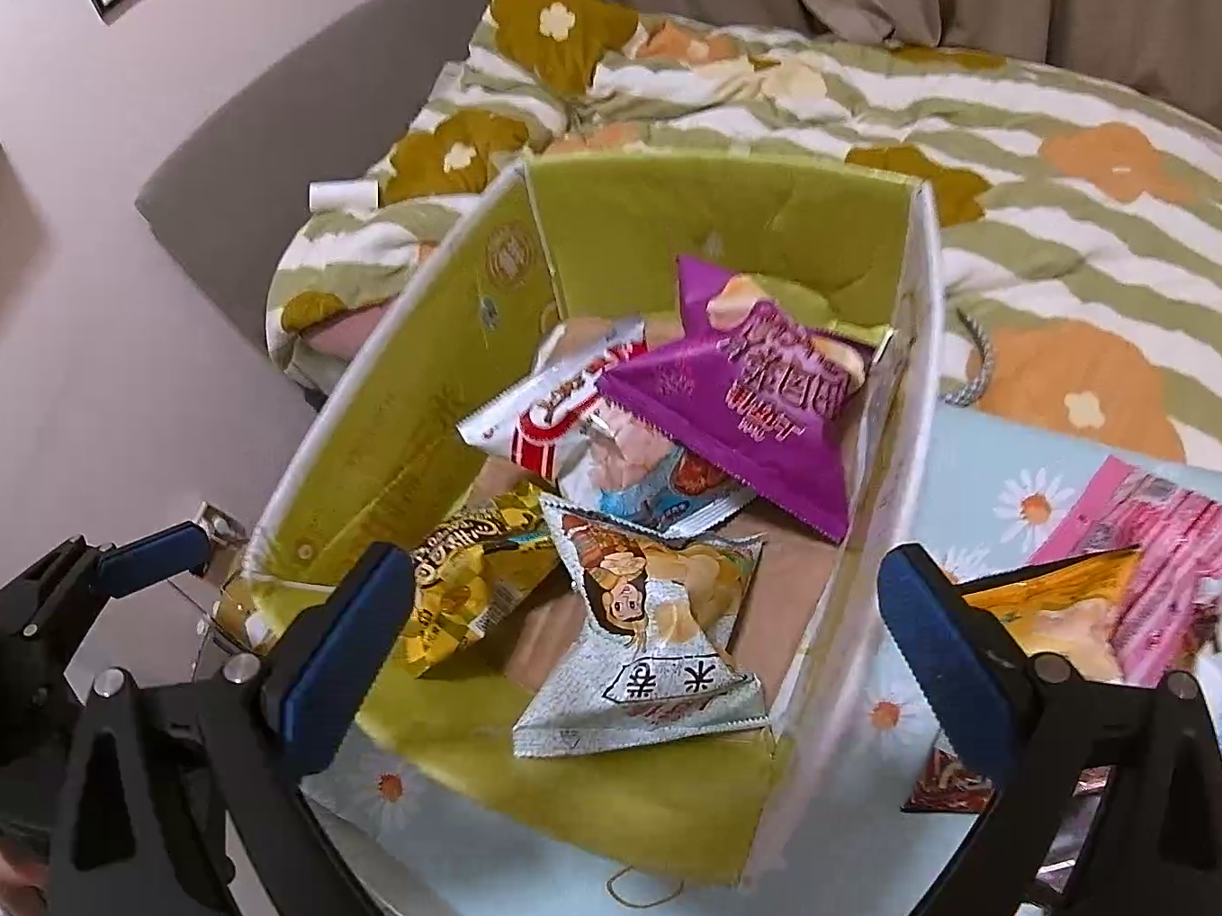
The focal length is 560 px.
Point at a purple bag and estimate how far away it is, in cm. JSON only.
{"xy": [750, 398], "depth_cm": 24.2}
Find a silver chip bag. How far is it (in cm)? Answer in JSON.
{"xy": [650, 674], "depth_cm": 17.8}
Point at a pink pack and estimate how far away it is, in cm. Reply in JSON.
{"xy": [1109, 504], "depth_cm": 22.0}
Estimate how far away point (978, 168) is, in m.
0.639
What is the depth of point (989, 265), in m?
0.536
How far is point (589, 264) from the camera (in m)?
0.362
